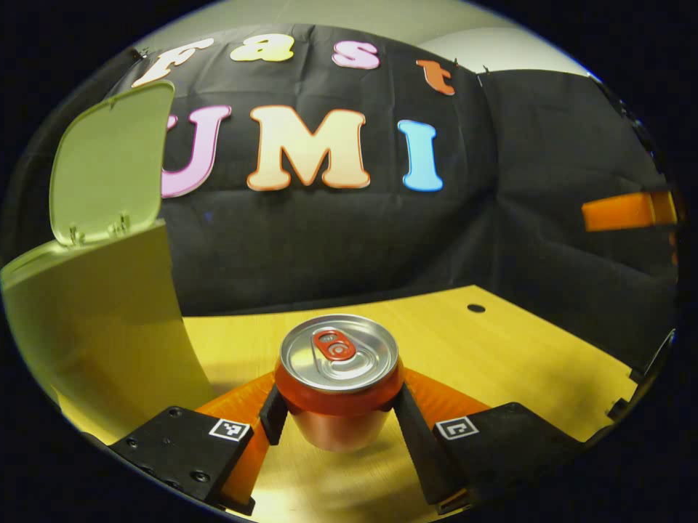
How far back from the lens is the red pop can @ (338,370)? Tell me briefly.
I'd estimate 0.094 metres.
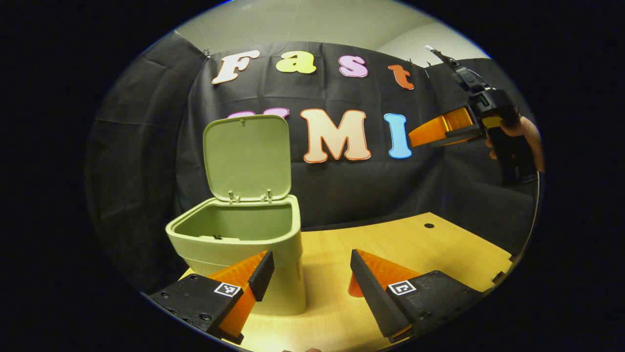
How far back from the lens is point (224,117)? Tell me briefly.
I'd estimate 0.601 metres.
